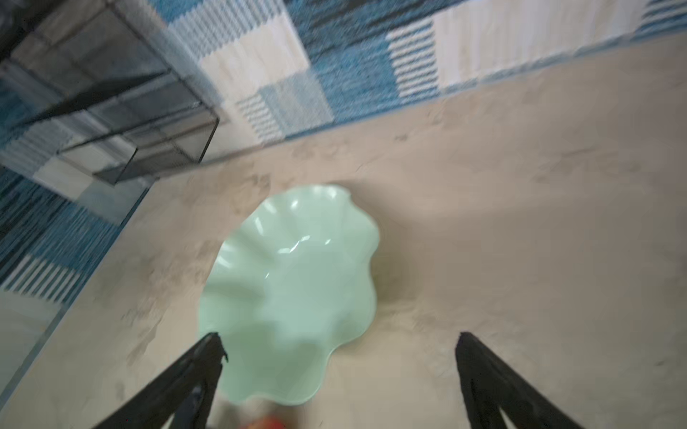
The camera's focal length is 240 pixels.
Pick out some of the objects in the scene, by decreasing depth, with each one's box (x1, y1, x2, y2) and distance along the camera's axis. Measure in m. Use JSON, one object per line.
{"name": "black wire rack", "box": [3, 0, 220, 185], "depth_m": 0.583}
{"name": "green scalloped bowl", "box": [198, 185, 379, 405], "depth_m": 0.325}

